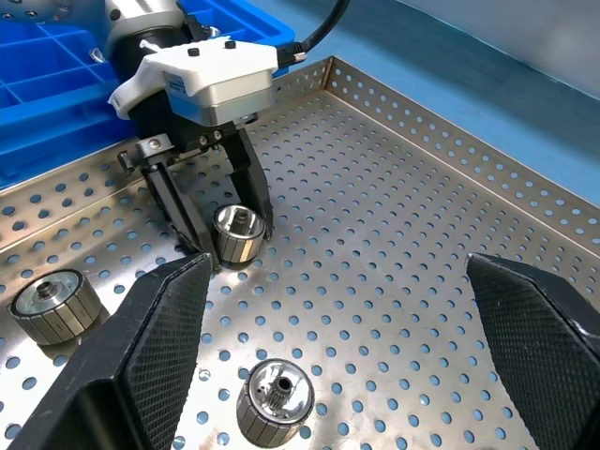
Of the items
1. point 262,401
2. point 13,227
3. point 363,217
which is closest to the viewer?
point 262,401

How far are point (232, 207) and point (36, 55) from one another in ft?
0.740

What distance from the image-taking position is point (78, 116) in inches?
9.53

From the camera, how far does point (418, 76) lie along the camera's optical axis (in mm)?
494

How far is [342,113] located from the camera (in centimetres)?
40.2

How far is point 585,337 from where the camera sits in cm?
6.1

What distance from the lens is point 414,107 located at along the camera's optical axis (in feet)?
1.222

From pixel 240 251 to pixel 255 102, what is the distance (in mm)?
102

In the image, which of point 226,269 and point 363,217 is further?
point 363,217

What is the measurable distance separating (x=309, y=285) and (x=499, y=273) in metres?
0.176

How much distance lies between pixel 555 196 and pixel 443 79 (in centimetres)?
24.5

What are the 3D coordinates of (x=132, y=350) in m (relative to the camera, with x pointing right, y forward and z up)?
(-0.027, 0.060, -0.020)

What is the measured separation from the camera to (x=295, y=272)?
258mm

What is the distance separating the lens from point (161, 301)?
0.233 feet

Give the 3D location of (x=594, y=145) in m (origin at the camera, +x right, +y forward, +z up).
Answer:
(0.383, 0.466, 0.102)

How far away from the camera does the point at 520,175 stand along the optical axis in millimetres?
345

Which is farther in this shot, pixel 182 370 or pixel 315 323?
pixel 315 323

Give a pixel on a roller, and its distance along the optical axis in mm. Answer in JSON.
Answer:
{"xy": [238, 233], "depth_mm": 239}
